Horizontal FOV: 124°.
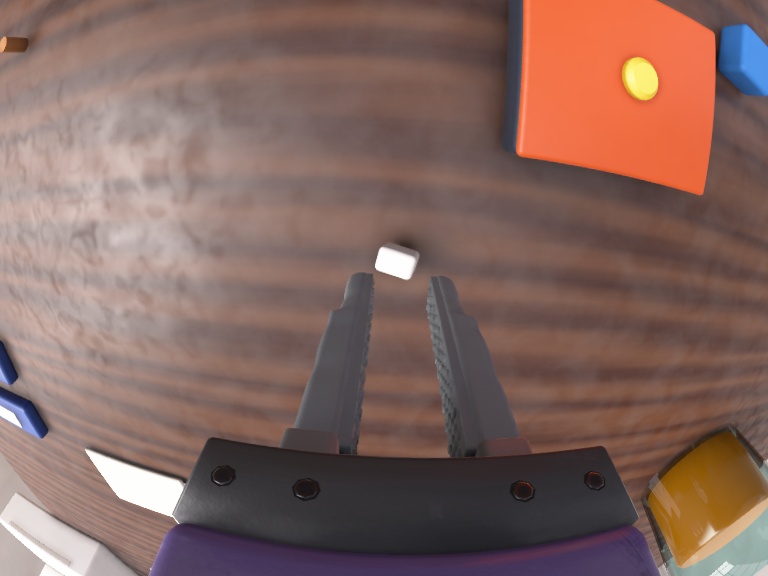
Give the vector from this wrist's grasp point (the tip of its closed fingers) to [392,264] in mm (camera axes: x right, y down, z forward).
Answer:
(-3, -16, 52)

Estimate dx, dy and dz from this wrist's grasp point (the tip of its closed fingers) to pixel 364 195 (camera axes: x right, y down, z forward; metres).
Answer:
(-0.021, -0.063, 0.065)

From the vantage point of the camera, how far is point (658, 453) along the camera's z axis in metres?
0.358

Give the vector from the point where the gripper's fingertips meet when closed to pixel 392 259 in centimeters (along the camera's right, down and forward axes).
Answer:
(-0.3, -1.9, 5.1)

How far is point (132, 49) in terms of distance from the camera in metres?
0.182

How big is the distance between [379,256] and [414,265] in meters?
0.022

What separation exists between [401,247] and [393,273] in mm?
21

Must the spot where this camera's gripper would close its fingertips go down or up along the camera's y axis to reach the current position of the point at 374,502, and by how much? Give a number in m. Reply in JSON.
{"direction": "down", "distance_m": 0.033}

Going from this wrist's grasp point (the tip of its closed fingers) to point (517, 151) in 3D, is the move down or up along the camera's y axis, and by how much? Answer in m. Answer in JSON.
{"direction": "up", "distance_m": 0.079}

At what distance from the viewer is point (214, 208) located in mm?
238

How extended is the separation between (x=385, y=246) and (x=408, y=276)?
0.93 inches

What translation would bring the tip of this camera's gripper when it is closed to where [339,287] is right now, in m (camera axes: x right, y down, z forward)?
(-0.041, -0.002, 0.094)

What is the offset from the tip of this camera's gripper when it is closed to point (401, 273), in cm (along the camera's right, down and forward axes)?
(0.3, -1.0, 5.2)

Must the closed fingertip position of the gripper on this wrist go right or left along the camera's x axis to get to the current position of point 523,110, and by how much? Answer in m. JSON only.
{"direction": "right", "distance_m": 0.070}

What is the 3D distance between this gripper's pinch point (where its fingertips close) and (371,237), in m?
0.087

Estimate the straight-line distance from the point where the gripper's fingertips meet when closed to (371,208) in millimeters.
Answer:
89

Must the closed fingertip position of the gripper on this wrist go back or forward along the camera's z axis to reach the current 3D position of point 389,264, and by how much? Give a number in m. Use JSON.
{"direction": "forward", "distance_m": 0.052}

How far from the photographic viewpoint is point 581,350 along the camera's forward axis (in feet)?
0.926

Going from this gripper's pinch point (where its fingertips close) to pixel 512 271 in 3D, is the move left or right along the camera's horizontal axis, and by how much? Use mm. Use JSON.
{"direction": "right", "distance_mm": 87}

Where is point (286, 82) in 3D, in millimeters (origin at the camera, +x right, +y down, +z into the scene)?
(-64, -135, 201)
